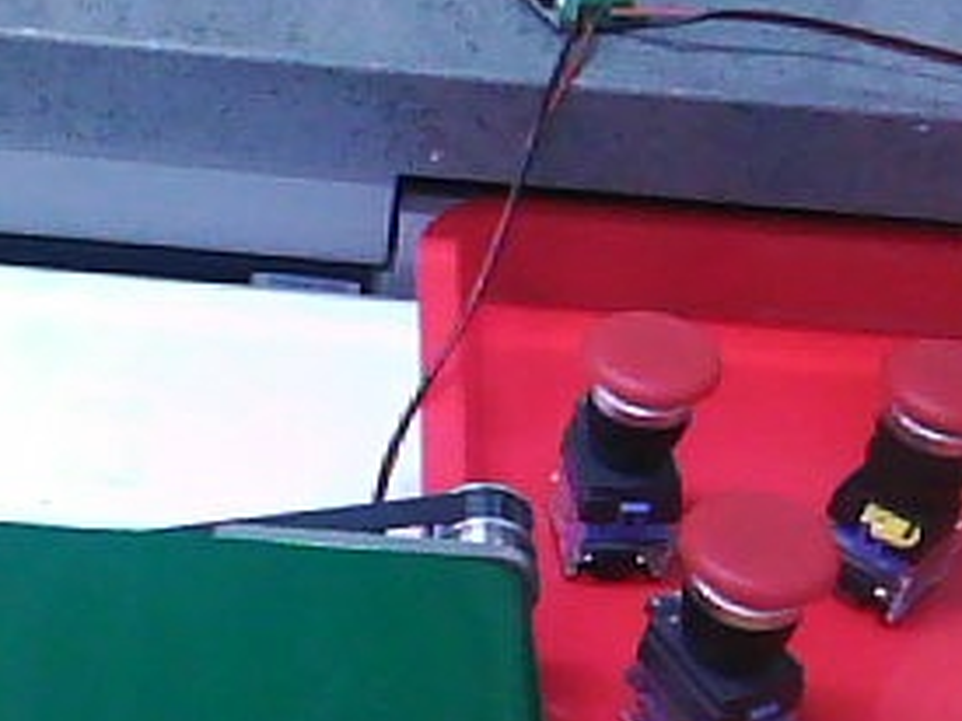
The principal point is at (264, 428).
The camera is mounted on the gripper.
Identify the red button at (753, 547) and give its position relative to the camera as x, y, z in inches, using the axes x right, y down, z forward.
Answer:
(4.5, 1.1, 16.1)
